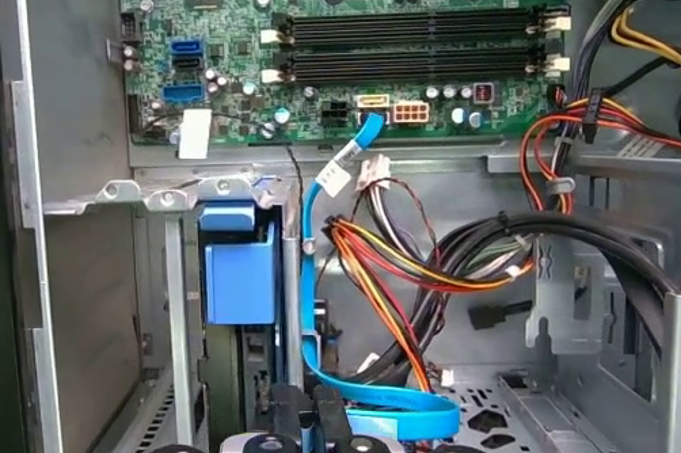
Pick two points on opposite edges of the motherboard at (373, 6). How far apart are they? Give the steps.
Physical span ≈ 24.0 cm
Opposite edges: (122, 6), (565, 6)
Apparent span = 565 − 122 = 443 px
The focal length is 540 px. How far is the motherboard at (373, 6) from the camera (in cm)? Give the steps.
Distance = focal length × physical span / apparent span = 540 × 24.0 / 443 = 29.3 cm
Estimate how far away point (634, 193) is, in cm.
23.5
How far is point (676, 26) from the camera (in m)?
0.295
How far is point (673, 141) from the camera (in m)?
0.254
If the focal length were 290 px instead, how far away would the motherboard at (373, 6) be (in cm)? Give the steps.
Distance = focal length × physical span / apparent span = 290 × 24.0 / 443 = 15.7 cm
